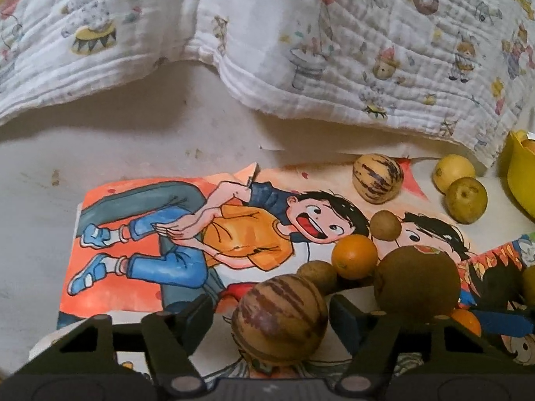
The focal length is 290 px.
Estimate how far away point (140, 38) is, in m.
0.15
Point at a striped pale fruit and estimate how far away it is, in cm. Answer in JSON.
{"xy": [280, 319], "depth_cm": 12.9}
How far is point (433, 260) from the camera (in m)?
0.16
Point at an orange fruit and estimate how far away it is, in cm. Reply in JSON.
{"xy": [353, 255], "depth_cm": 19.5}
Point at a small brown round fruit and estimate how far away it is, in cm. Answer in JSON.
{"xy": [386, 227], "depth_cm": 23.9}
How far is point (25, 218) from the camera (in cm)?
23.7
